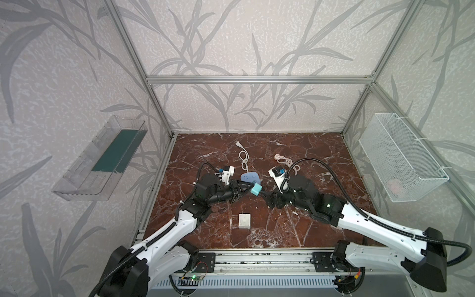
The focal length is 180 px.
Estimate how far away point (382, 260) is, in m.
0.52
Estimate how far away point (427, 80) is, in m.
0.70
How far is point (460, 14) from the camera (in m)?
0.59
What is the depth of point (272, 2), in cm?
73.9
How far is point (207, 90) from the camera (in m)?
1.04
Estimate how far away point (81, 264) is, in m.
0.62
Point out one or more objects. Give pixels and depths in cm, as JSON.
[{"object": "white charger adapter", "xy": [244, 222], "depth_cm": 83.5}, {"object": "white wire mesh basket", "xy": [411, 177], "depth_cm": 62.4}, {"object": "white plug cable", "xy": [243, 155], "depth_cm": 111.5}, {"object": "aluminium front rail", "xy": [309, 260], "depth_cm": 73.7}, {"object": "electronics board with wires", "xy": [193, 277], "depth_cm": 72.1}, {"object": "right base wiring", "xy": [346, 284], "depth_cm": 72.8}]
